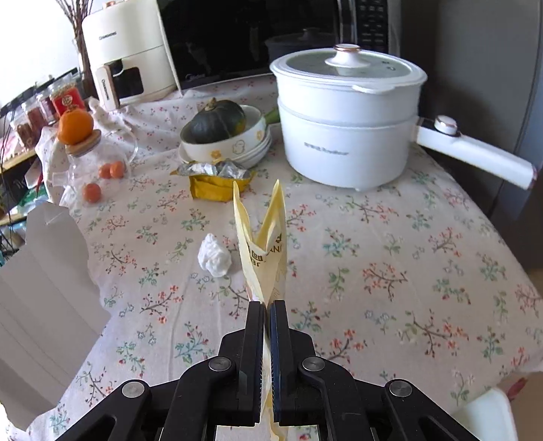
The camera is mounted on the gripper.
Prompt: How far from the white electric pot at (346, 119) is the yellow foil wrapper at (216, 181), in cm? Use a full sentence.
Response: A straight line from the yellow foil wrapper at (216, 181) to the white electric pot at (346, 119) would be 22.5 cm long.

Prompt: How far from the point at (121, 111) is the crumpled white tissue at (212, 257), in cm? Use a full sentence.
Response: A straight line from the crumpled white tissue at (212, 257) to the point at (121, 111) would be 52.1 cm long.

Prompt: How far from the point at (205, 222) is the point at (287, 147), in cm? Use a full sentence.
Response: A straight line from the point at (287, 147) to the point at (205, 222) would be 19.1 cm long.

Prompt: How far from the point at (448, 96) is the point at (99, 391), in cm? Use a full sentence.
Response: A straight line from the point at (99, 391) to the point at (448, 96) would be 92.0 cm long.

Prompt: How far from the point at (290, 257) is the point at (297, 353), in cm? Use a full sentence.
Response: A straight line from the point at (297, 353) to the point at (290, 257) would be 25.8 cm long.

